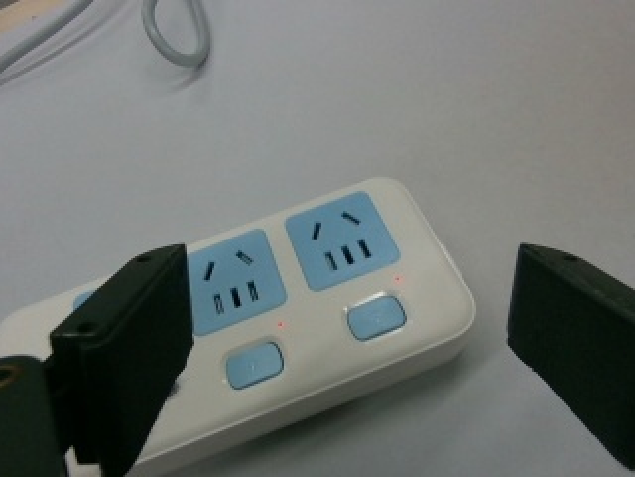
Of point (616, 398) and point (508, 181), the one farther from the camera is point (508, 181).
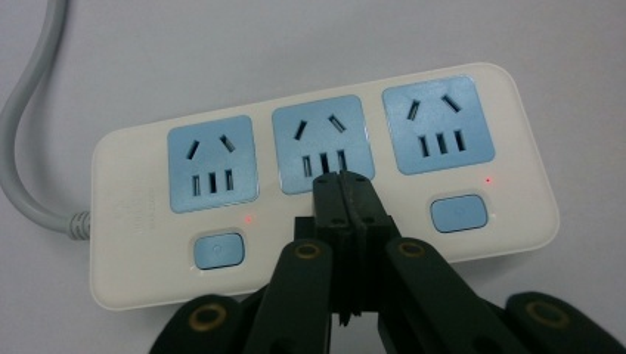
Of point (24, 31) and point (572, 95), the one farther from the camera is point (24, 31).
